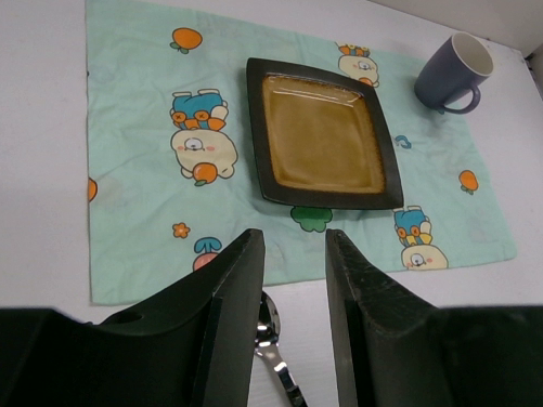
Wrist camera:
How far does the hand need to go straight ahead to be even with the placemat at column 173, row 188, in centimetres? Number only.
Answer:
19
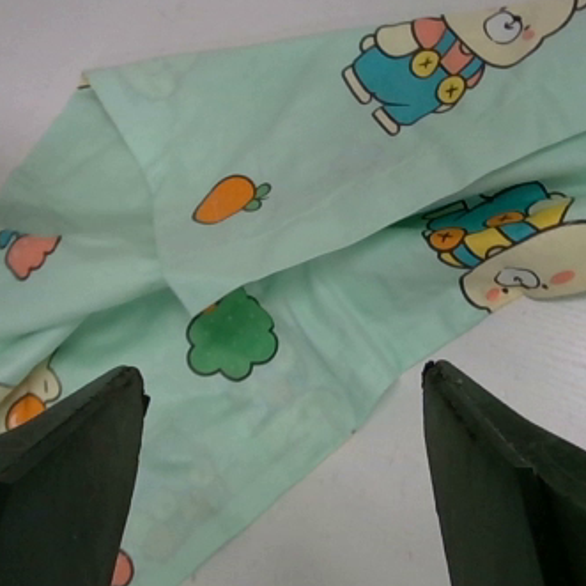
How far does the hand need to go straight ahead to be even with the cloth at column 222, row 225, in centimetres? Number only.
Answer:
15
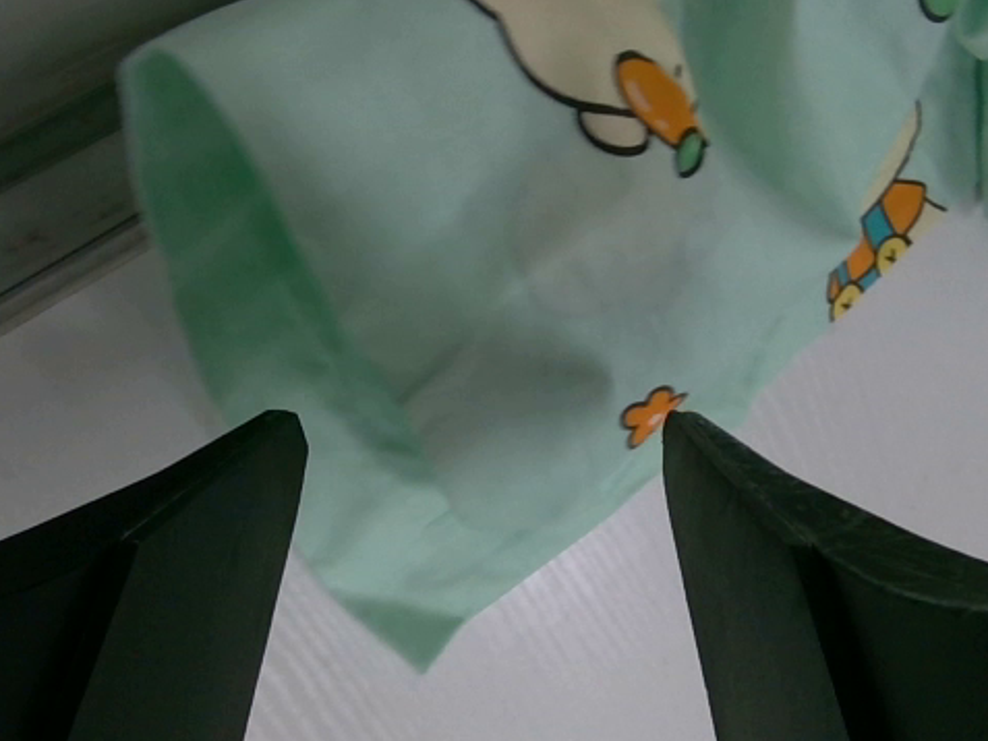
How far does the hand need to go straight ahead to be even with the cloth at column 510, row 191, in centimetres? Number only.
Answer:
3
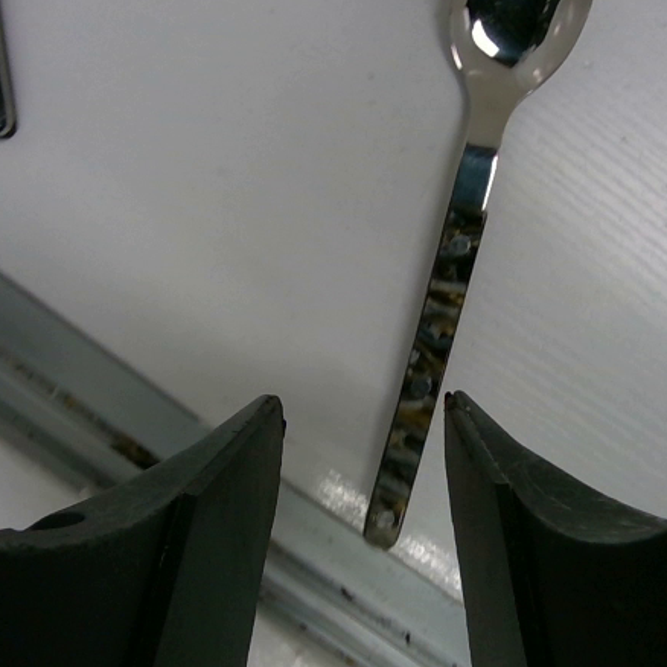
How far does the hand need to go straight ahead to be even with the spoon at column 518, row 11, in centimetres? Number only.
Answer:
10
